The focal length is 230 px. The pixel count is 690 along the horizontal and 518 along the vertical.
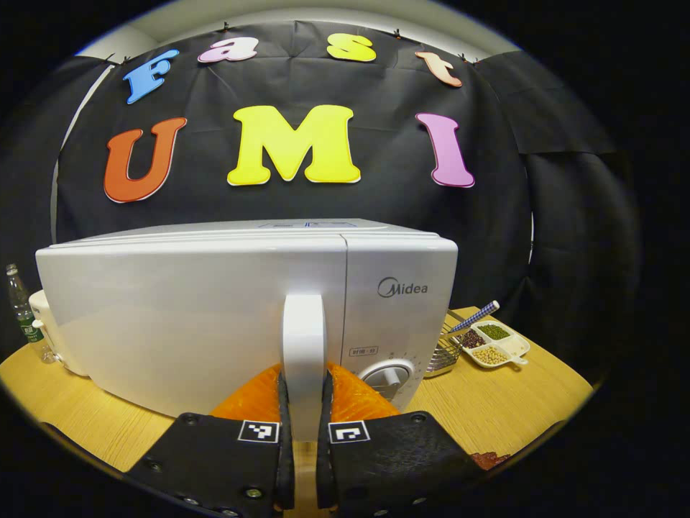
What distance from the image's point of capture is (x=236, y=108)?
466mm

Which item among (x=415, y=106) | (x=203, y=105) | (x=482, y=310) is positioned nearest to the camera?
(x=482, y=310)

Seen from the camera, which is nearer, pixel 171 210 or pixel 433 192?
pixel 171 210

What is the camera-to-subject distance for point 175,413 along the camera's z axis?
0.121 meters

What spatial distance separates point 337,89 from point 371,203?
435 millimetres

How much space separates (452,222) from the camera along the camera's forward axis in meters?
0.643

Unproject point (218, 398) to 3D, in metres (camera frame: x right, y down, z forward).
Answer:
(-0.092, 0.123, 0.124)

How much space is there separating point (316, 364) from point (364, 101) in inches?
29.98

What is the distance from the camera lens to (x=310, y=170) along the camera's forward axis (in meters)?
0.556

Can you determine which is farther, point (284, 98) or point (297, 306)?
point (284, 98)

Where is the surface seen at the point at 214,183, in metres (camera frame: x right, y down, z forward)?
(-0.330, -0.228, 0.495)

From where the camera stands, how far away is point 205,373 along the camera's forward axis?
0.118m

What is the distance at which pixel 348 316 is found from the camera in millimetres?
128

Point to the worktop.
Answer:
[499, 403]

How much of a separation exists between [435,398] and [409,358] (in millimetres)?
178

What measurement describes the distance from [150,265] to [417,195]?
26.03 inches

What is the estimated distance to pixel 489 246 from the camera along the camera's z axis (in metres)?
0.654

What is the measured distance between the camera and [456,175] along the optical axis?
2.031ft
